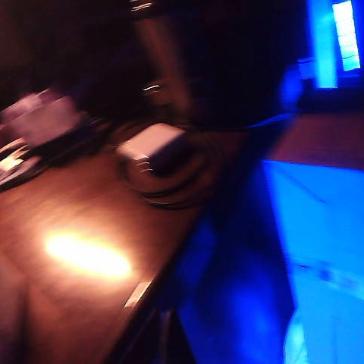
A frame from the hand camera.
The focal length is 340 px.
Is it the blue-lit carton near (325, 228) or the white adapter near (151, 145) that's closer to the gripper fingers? blue-lit carton
